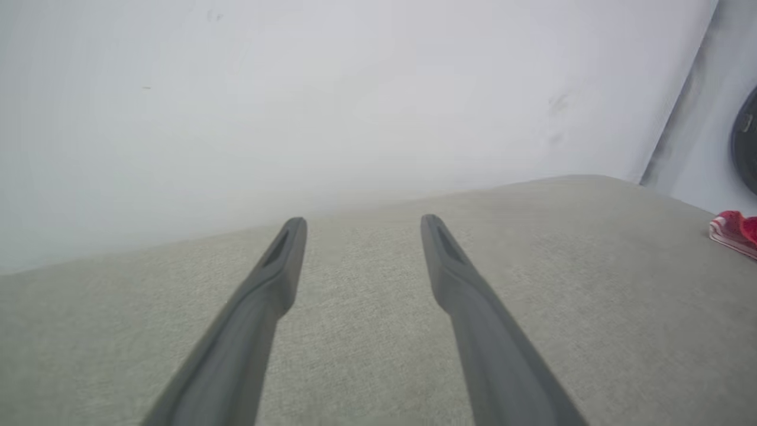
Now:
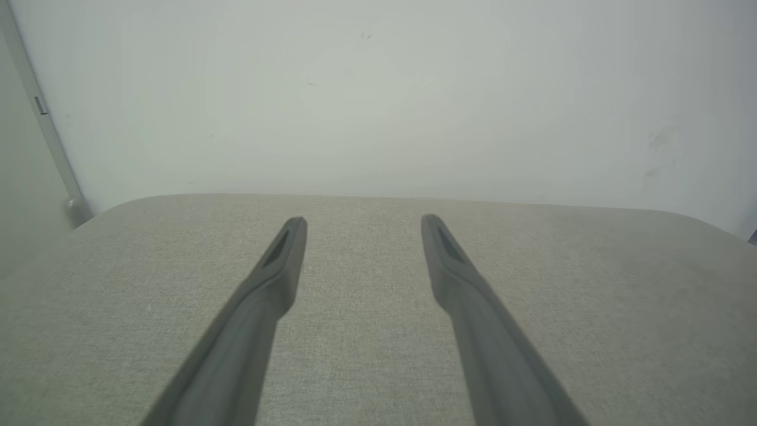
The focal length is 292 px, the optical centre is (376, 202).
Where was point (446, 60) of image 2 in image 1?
[326, 41]
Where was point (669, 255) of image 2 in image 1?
[605, 233]
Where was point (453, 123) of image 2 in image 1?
[351, 118]
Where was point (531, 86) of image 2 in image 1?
[429, 64]
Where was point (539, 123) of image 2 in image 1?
[444, 105]
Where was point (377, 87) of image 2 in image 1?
[244, 84]
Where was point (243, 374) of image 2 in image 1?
on the gripper
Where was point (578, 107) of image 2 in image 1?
[480, 83]
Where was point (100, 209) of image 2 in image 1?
out of view
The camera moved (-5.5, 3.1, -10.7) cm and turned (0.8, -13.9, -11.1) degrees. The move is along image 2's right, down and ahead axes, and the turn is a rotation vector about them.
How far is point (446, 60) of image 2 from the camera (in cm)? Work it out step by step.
Same point in image 1: (326, 41)
Lens distortion: small
Without the rotation = (326, 41) rotated by (-0.8, 13.9, 11.1) degrees = (428, 46)
Parallax in x = 428 − 446 = -18 px
Pixels from centre = 428 − 376 = 52 px
Depth = (focal length × move right − pixels from centre × move ahead) / parallax = (292 × (-5.5) − 52 × (-10.7)) / (-18) = (-1606 − (-556.4)) / (-18) = -1049.6 / (-18) = 58.3 cm
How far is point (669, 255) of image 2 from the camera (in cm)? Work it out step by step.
Same point in image 1: (605, 233)
Lens distortion: too large to triangulate
Estimated depth ≈ 38.4 cm
